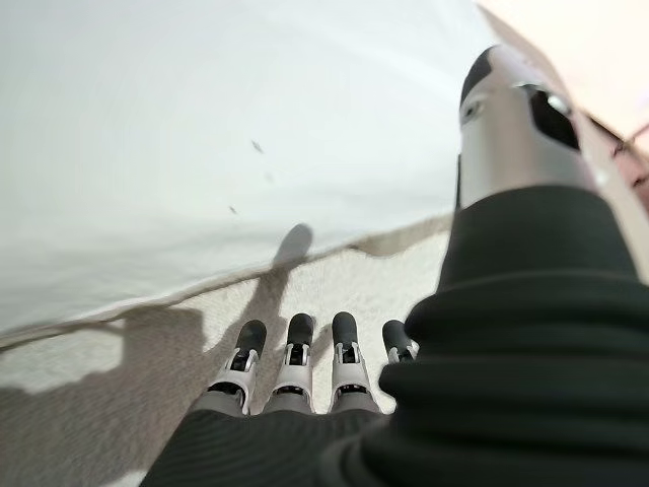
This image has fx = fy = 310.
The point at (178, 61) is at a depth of 6.8 inches.
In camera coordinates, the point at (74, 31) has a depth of 6.1 inches.
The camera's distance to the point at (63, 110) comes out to 5.5 inches.
